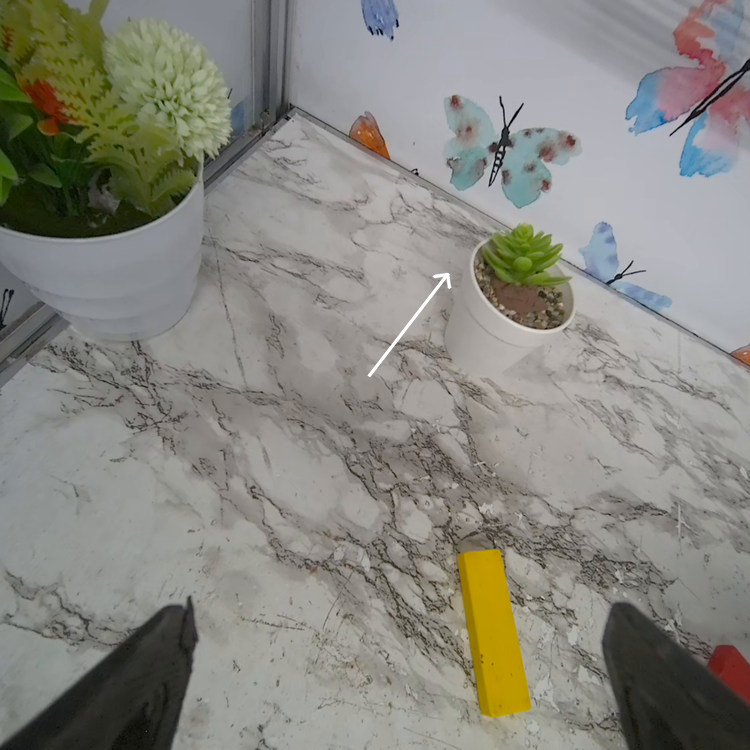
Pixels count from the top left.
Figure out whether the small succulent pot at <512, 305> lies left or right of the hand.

Hmm, right.

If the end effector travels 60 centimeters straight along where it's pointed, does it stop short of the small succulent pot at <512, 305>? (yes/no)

No

